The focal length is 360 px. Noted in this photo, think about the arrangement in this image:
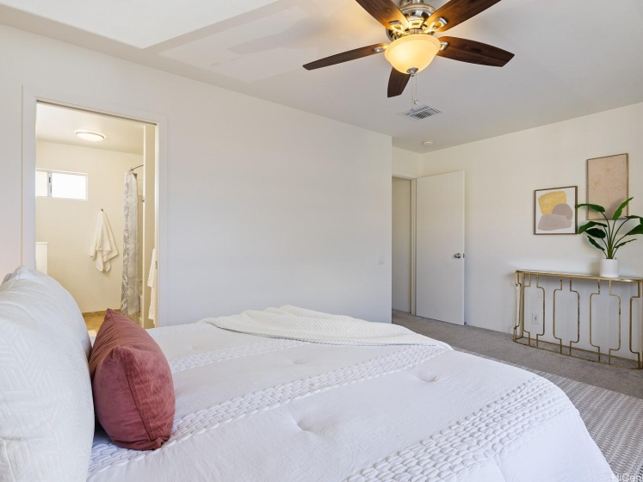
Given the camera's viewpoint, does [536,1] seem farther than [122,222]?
No

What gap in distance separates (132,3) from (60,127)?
8.52 feet

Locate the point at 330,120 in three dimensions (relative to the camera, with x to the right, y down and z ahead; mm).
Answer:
(95, -1325, 3928)

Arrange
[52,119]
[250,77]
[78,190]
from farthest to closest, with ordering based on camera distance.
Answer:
[78,190] → [52,119] → [250,77]

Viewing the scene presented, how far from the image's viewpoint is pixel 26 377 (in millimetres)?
604

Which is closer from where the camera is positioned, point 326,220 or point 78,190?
point 326,220

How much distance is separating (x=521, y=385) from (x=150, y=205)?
3432 millimetres

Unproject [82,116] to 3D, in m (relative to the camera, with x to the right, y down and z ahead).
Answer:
(-2.46, -1.28, 3.66)

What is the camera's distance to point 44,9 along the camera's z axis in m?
2.13

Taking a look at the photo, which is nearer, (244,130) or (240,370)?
(240,370)

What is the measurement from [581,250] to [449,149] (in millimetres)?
2101

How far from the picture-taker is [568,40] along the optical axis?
2.35 m

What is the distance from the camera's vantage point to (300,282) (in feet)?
12.0

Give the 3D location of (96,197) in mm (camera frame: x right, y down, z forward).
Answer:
(-3254, -629, 5160)

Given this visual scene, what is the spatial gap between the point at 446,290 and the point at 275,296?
2621mm

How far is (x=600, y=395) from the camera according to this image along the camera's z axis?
8.46 feet

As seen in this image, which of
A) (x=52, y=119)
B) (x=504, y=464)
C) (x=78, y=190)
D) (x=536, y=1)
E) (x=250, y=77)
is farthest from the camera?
(x=78, y=190)

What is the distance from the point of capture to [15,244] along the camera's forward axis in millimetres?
2282

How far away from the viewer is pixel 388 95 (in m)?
2.67

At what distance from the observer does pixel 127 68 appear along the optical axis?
2681 millimetres

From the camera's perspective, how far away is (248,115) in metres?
3.31

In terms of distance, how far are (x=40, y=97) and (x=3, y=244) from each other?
99cm

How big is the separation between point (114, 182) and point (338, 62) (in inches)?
176
